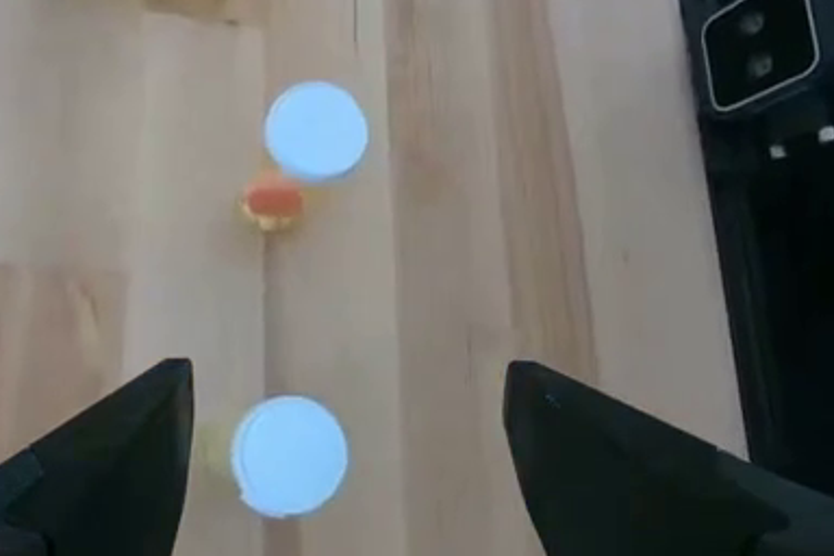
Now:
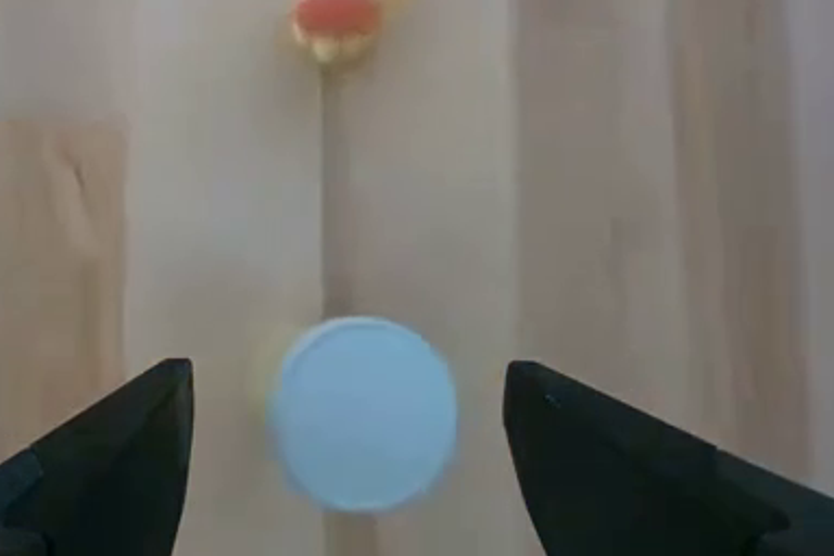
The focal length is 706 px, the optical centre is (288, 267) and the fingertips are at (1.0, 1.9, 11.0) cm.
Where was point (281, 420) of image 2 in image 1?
[235, 468]
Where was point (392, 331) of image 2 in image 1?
[312, 406]
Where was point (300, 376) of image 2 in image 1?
[251, 433]
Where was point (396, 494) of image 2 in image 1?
[314, 502]
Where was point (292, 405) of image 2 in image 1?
[248, 444]
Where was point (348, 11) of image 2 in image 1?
[282, 200]
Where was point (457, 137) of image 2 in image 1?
[357, 282]
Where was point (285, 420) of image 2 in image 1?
[239, 464]
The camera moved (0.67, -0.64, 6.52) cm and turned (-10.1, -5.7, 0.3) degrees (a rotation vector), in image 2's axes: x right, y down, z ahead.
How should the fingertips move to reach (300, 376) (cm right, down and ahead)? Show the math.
Same point in image 1: (251, 433)
Lens distortion: small
With the camera's turn undone = (251, 433) rotated by (10.1, 5.7, -0.3) degrees = (322, 306)
Shift in y = 306 − 376 = -70 px
Pixels from centre = 306 − 267 = 39 px
Depth = (focal length × move down − pixels from centre × move ahead) ÷ shift = (706 × (-0.64) − 39 × 6.52) ÷ (-70) = (-451.84 − 254.28) ÷ (-70) = -706.12 ÷ (-70) = 10.1 cm
Right of the camera = (x − centre x) × depth ÷ focal length = (300 − 288) × 10.1 ÷ 706 = 0.2 cm
Down from the camera = (y − centre y) × depth ÷ focal length = (376 − 267) × 10.1 ÷ 706 = 1.6 cm
Offset = (right, down, depth) − fingertips = (0.2, 1.6, 10.1) − (1.0, 1.9, 11.0) = (-0.8, -0.3, -0.9) cm
Would the fingertips close on that exact spot? yes
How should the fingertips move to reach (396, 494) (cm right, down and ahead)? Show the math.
Same point in image 1: (314, 502)
Lens distortion: small
With the camera's turn undone = (314, 502) rotated by (10.1, 5.7, -0.3) degrees = (383, 371)
Shift in y = 371 − 494 = -123 px
Pixels from centre = 371 − 267 = 104 px
Depth = (focal length × move down − pixels from centre × move ahead) ÷ shift = (706 × (-0.64) − 104 × 6.52) ÷ (-123) = (-451.84 − 678.08) ÷ (-123) = -1129.92 ÷ (-123) = 9.2 cm
Right of the camera = (x − centre x) × depth ÷ focal length = (396 − 288) × 9.2 ÷ 706 = 1.4 cm
Down from the camera = (y − centre y) × depth ÷ focal length = (494 − 267) × 9.2 ÷ 706 = 3.0 cm
Offset = (right, down, depth) − fingertips = (1.4, 3.0, 9.2) − (1.0, 1.9, 11.0) = (0.4, 1.1, -1.8) cm
Would the fingertips close on that exact spot? yes
